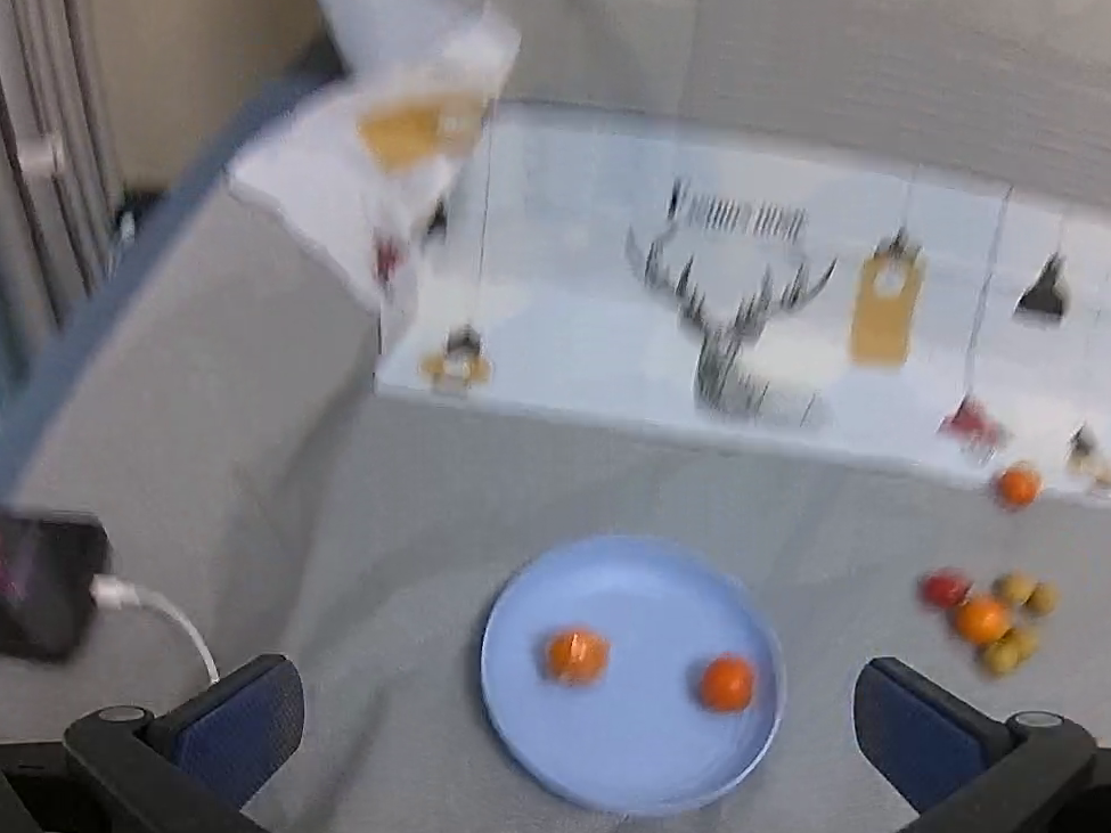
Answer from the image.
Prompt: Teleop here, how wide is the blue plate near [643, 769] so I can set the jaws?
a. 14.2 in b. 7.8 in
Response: b

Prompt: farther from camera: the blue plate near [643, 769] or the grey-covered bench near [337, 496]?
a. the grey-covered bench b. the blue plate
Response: a

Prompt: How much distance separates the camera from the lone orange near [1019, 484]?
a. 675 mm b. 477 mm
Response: a

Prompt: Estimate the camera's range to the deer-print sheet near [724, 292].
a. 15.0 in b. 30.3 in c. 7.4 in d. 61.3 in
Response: b

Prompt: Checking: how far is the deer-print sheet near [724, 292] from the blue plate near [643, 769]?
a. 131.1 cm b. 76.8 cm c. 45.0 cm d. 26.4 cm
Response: c

